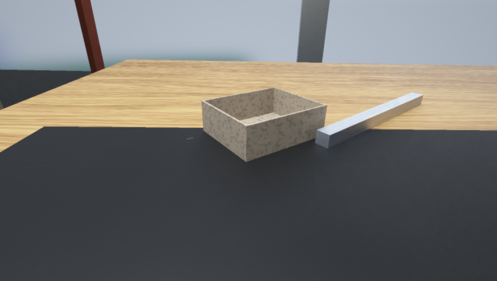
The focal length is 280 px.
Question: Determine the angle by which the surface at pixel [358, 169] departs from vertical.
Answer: 90 deg

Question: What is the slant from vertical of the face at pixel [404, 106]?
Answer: 1 deg

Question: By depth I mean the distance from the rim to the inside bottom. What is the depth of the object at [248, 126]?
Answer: 2.9 centimeters

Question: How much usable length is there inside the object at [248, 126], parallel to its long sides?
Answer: 8.6 centimeters

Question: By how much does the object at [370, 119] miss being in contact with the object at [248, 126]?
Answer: 0.5 centimeters

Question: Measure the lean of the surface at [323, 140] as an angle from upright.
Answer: 0 deg

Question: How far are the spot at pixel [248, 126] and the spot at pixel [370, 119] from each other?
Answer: 13.8 centimeters

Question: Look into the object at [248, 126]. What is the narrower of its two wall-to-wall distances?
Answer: 7.1 centimeters

